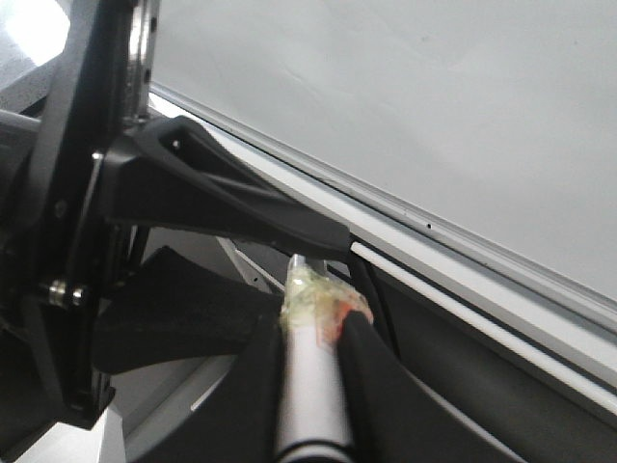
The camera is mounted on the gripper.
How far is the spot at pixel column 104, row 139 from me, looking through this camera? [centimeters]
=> The spot at pixel column 104, row 139 sits about 14.1 cm away.
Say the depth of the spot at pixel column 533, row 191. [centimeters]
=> Depth: 21.7 cm.
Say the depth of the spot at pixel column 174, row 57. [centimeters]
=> I'd say 45.5 cm.
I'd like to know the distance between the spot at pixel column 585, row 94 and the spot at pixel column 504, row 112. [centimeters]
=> Straight line: 3.5 cm.
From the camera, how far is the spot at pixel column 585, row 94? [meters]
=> 0.167 m or so.
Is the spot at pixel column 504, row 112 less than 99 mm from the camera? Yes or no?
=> no
